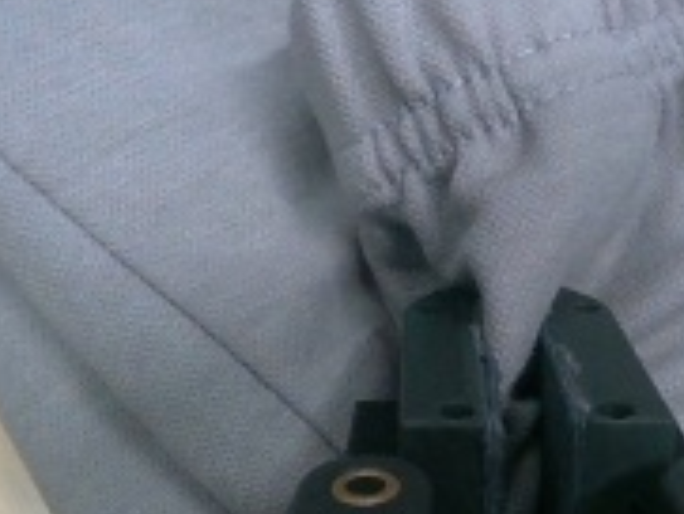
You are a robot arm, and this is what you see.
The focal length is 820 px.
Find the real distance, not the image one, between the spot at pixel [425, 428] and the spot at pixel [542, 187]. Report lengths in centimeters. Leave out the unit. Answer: 3.8
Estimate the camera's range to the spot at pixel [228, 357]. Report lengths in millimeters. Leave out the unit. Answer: 95
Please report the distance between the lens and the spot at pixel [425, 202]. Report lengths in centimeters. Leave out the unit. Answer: 10.0
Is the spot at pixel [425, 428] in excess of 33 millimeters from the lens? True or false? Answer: True.
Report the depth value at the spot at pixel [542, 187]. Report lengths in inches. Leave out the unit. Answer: 3.9
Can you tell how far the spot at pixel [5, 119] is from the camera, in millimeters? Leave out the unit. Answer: 108
